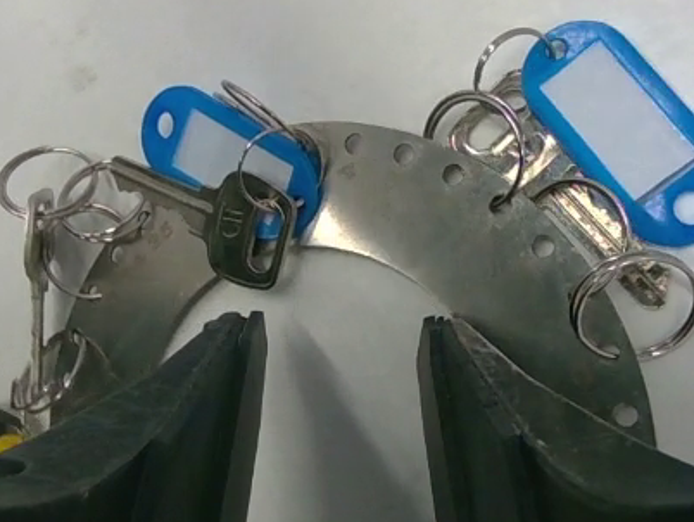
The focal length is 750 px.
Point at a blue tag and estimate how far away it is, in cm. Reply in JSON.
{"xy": [603, 102], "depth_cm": 14.4}
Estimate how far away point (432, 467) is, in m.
0.14
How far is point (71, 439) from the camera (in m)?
0.09
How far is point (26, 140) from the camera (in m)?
0.20
